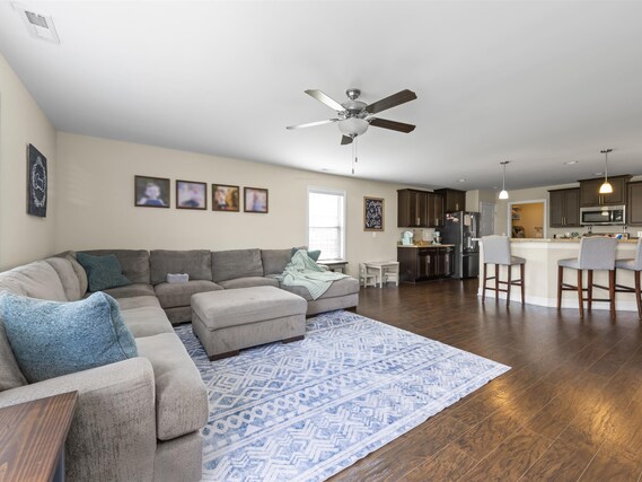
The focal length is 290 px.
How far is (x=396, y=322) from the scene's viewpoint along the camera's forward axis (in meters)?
3.74

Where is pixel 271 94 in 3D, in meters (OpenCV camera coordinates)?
(-0.45, -1.34, 2.69)

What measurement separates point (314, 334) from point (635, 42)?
3.49 m

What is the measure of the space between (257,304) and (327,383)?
3.38ft

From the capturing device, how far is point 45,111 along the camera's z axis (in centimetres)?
318

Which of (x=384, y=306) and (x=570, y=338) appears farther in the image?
(x=384, y=306)

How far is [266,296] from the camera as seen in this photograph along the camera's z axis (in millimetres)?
3103

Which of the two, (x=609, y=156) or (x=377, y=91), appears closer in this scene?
(x=377, y=91)

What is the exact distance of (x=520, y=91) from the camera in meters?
2.60

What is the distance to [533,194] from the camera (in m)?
7.54

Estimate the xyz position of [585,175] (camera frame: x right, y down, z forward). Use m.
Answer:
(5.38, -1.33, 5.88)

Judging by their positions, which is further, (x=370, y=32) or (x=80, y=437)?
(x=370, y=32)

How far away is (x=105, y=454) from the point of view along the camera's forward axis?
1090 mm

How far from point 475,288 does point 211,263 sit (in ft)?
16.9

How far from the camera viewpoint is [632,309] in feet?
13.3

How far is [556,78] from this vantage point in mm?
2363

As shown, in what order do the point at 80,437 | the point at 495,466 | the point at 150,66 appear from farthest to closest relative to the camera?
the point at 150,66, the point at 495,466, the point at 80,437

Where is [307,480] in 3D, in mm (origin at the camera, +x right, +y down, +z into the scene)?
(-62, 1125, 1382)

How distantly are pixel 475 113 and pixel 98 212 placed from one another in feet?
16.0

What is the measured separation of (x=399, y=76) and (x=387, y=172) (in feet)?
11.7

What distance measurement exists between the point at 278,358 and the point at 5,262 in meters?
2.23

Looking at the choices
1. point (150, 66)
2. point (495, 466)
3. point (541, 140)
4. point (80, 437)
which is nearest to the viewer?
point (80, 437)

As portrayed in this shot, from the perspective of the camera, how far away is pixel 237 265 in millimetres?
4627
